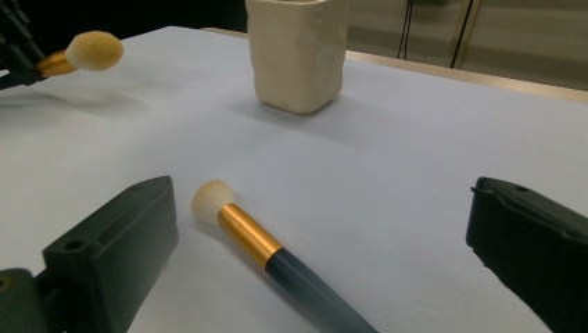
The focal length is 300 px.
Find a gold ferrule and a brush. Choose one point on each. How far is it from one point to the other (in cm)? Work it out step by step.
Gold ferrule: pixel (243, 229), depth: about 17.7 cm
Brush: pixel (215, 208), depth: about 18.7 cm
Difference across the image: about 2.2 cm
Depth difference = 18.7 - 17.7 = 1.0 cm
Distance = sqrt(difference across the image^2 + depth difference^2) = sqrt(2.2^2 + 1.0^2) = 2.4 cm
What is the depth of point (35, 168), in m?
0.261
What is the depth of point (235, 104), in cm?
34.3
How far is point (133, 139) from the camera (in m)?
0.292
